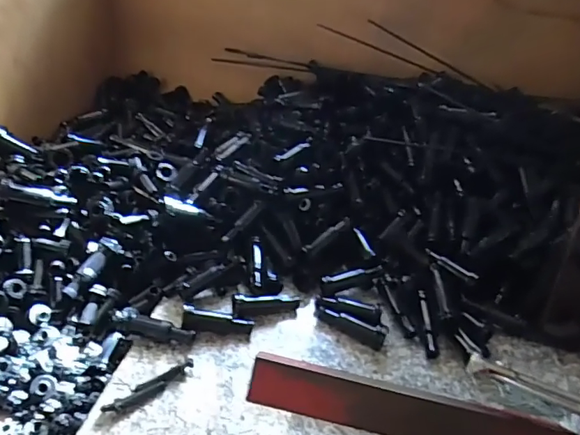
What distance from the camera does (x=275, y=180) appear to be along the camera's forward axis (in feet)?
1.744

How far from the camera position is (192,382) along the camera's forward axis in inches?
16.18

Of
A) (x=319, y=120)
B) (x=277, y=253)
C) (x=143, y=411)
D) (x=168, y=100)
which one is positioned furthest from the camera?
(x=168, y=100)

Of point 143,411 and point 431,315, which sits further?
point 431,315

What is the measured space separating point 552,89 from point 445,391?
1.475 ft

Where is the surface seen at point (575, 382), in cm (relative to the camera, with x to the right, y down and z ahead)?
(26.9, 15.6, 47.1)

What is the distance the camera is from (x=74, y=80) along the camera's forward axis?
0.694m

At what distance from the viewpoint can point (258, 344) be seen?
1.476ft

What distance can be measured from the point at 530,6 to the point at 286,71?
1.065 ft

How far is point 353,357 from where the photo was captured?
453mm

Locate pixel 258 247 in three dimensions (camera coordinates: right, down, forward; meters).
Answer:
(-0.033, 0.031, 0.513)

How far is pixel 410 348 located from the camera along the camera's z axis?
1.556ft

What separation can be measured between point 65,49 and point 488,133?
555 mm

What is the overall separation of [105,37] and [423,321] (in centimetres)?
60.8

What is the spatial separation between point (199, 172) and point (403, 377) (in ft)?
0.995

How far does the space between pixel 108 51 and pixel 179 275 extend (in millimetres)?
438

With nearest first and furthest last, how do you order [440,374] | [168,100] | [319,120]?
[440,374]
[319,120]
[168,100]

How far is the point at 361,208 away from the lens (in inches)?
22.27

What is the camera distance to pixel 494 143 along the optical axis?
569 mm

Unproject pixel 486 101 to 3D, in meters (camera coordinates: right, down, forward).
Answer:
(0.258, -0.152, 0.651)

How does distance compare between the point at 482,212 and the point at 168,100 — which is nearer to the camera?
the point at 482,212

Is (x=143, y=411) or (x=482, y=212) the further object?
(x=482, y=212)

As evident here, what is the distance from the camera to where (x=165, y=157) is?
1.836 feet
